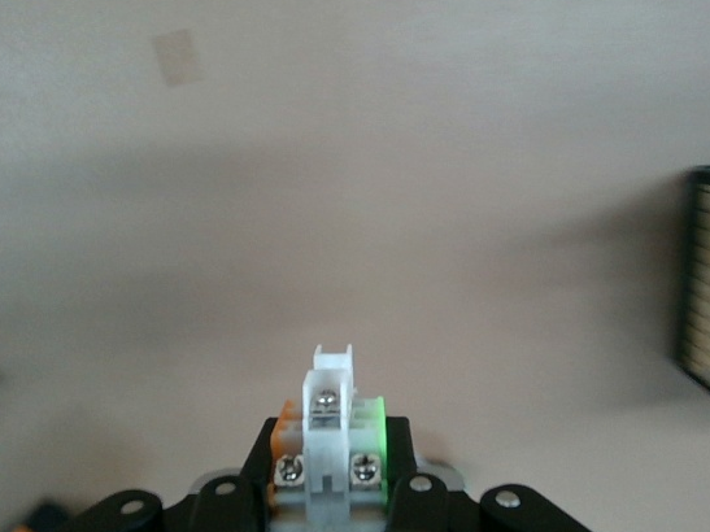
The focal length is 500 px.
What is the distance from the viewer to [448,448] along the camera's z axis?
409 mm

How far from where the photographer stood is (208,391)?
0.377 m

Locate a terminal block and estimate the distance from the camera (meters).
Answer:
(330,437), 0.128 meters

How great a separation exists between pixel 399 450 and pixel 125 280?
27.0 centimetres

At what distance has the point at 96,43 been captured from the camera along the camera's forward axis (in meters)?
0.294

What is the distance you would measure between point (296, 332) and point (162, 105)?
0.572 feet

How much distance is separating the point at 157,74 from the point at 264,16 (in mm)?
73

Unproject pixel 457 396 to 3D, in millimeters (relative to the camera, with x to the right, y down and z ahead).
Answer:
(80, 102, 393)

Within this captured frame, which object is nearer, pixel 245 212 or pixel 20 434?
pixel 245 212

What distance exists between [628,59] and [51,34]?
0.353 m

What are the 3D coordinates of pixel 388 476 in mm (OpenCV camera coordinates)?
(8, 53, 126)

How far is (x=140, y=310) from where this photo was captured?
0.352 meters

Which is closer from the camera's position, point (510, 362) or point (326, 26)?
point (326, 26)

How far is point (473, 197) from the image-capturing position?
340 mm

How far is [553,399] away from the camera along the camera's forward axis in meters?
0.399

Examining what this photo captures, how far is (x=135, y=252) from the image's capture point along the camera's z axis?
13.32 inches

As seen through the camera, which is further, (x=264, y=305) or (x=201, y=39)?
(x=264, y=305)

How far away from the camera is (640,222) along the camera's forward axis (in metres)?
0.353
